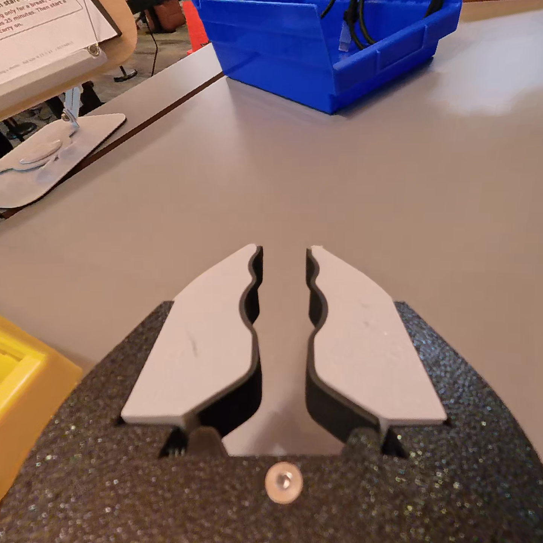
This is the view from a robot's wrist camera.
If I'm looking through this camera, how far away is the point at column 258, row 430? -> 16.0 centimetres
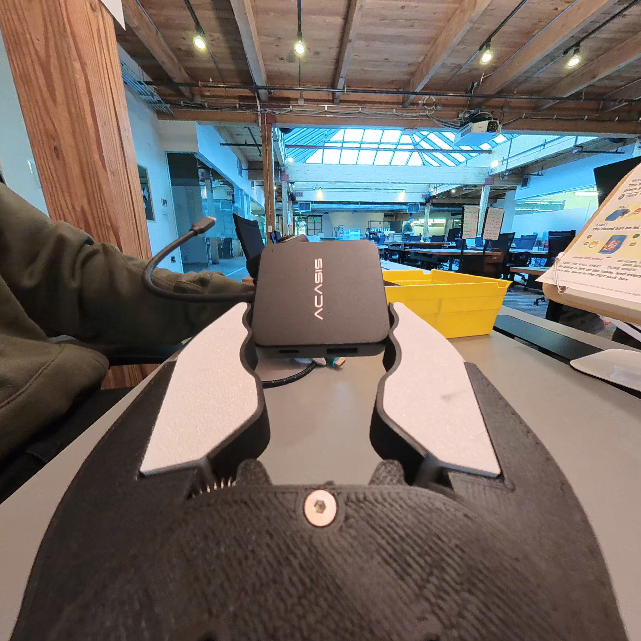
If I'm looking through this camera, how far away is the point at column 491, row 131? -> 440.0 centimetres
